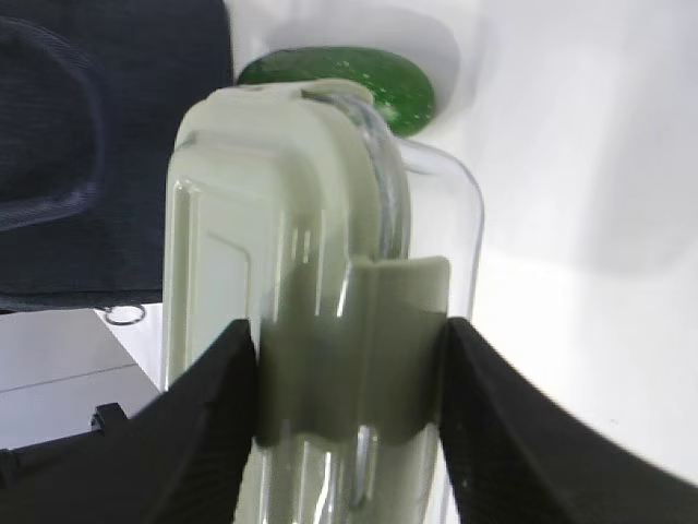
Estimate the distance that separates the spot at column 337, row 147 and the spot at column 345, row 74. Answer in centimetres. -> 18.2 centimetres
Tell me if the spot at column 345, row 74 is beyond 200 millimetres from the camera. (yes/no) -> Yes
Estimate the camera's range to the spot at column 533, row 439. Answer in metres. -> 0.073 metres
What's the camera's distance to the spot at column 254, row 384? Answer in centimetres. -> 11.1 centimetres
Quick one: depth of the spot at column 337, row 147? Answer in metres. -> 0.102 metres
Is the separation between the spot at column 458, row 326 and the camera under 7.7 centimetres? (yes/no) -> No
